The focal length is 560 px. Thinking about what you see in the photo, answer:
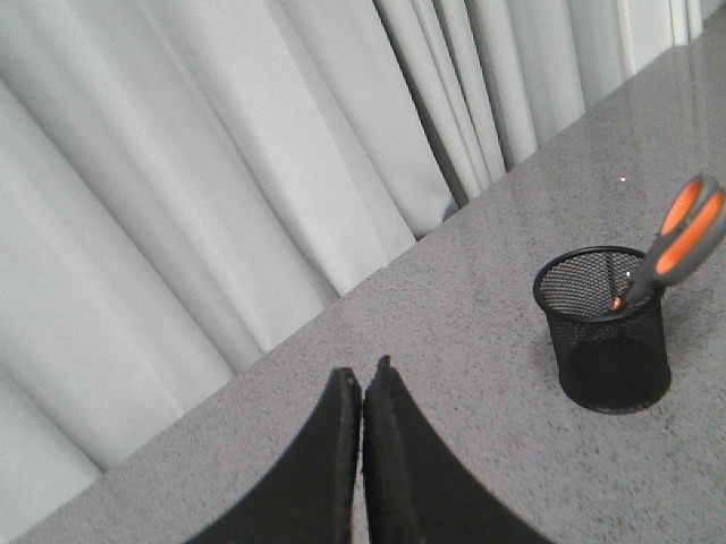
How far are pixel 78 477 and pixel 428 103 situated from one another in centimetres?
56.2

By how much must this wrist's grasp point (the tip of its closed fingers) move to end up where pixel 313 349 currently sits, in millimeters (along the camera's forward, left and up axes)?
(487, 54, -75)

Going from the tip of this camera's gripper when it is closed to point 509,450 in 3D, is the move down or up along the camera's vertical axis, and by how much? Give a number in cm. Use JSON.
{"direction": "down", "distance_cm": 11.8}

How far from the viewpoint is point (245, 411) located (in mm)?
556

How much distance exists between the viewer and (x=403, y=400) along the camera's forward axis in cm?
9.6

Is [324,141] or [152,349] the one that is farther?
[324,141]

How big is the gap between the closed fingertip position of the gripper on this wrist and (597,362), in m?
0.32

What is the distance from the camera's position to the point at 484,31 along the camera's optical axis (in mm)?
731

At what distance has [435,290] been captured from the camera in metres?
0.62

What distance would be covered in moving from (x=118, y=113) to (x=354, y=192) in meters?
0.26

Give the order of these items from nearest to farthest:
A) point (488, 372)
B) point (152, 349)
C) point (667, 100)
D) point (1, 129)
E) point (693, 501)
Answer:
point (693, 501) < point (1, 129) < point (488, 372) < point (152, 349) < point (667, 100)

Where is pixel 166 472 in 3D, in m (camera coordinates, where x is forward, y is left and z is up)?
(0.525, 0.184, -0.207)

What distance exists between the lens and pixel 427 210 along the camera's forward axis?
2.553 feet

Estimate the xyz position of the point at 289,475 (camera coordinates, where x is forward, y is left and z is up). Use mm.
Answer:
(74, 10, -30)

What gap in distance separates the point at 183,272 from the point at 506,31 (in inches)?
19.99

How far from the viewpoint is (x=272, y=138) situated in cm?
57.8

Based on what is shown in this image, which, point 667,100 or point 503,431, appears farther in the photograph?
point 667,100

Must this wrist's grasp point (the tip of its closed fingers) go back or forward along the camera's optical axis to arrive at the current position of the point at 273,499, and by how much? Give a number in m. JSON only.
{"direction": "back", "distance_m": 0.048}

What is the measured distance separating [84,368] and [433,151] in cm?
49.4

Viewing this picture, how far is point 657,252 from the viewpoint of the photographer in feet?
1.21

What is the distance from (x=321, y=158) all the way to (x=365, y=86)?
120 millimetres

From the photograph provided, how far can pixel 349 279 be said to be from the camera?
2.240 ft

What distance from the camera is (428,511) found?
2.63 inches

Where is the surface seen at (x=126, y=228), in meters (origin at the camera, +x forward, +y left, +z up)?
(0.526, 0.222, 0.020)

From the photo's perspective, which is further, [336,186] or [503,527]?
[336,186]

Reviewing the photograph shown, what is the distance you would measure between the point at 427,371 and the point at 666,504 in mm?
217

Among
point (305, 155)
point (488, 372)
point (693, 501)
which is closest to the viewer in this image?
point (693, 501)
